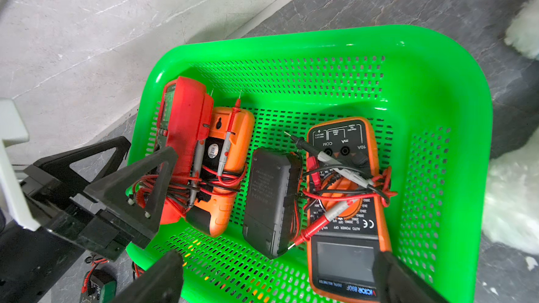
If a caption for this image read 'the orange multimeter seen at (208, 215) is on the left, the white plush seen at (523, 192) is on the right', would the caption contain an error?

no

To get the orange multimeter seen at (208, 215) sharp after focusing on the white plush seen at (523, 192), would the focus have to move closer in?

no

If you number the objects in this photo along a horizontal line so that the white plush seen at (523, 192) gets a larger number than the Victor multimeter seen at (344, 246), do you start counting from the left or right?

left

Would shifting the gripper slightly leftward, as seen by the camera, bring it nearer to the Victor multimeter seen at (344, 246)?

no

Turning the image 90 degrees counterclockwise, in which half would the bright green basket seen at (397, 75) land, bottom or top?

top

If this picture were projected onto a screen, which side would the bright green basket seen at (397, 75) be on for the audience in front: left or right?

right

